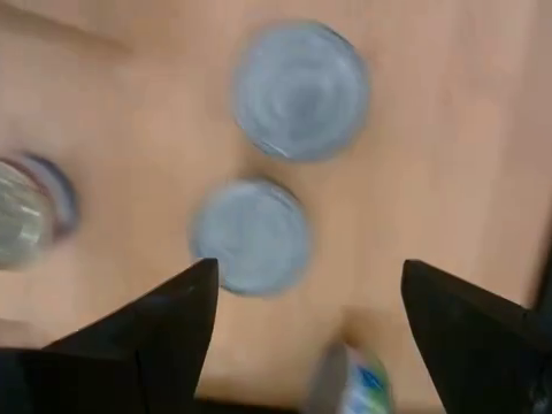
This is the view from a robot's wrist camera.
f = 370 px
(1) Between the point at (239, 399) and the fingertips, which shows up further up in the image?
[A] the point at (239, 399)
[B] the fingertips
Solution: B
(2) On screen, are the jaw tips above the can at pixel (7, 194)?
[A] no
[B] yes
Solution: A
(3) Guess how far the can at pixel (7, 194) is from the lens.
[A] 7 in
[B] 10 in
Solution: B
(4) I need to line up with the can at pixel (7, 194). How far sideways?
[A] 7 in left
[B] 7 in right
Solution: A
